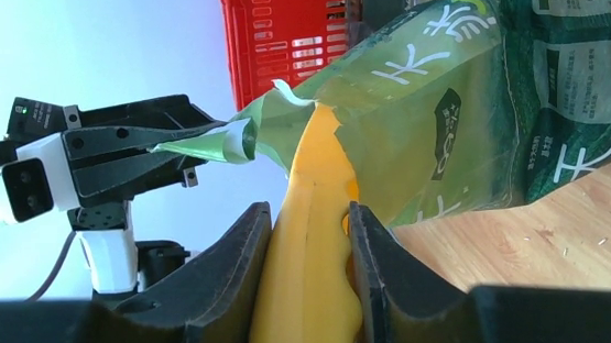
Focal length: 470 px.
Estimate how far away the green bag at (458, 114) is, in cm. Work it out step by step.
Physical size ≈ 11.8 cm
Opposite edges: (413, 8), (497, 207)
Size in pixels = √((497 - 413)² + (207 - 8)²) = 216 px
Depth = focal length · physical size / size in pixels = 470 · 11.8 / 216 = 25.7 cm
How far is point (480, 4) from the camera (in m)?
0.23
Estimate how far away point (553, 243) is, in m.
0.40
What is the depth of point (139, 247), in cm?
70.2
